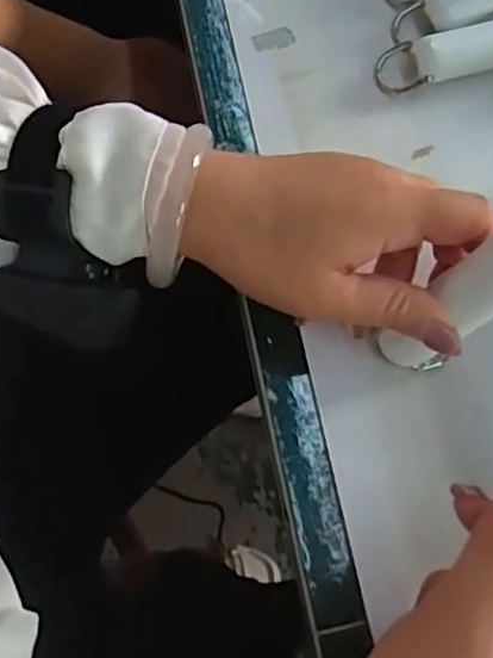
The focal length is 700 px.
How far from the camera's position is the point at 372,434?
32.6cm

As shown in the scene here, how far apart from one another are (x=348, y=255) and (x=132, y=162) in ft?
0.30

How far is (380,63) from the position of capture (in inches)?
14.70

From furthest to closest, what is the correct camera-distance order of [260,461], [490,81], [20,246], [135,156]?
1. [260,461]
2. [490,81]
3. [20,246]
4. [135,156]

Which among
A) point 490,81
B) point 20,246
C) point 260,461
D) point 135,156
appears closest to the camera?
point 135,156

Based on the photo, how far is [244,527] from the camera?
1.02 m

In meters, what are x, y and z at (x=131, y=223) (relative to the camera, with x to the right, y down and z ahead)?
(-0.045, -0.041, 0.270)

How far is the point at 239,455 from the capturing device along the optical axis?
1.03 meters

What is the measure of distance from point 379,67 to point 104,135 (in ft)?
0.60

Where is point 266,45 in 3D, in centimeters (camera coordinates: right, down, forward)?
(1.1, -15.8, 37.4)

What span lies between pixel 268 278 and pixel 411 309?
57 mm

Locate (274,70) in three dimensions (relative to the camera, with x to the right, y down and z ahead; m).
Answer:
(0.016, -0.142, 0.371)

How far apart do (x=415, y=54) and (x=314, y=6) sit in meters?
0.07

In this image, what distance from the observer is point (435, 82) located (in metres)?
0.37

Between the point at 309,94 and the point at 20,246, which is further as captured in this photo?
the point at 309,94

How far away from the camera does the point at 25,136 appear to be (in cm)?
27.4

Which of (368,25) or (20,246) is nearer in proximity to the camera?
(20,246)

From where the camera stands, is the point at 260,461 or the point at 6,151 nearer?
the point at 6,151

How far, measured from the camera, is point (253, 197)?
266mm

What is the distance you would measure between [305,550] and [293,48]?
254 millimetres

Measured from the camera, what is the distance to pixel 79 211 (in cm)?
27.1

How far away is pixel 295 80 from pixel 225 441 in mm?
728

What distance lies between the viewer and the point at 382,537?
1.027 feet
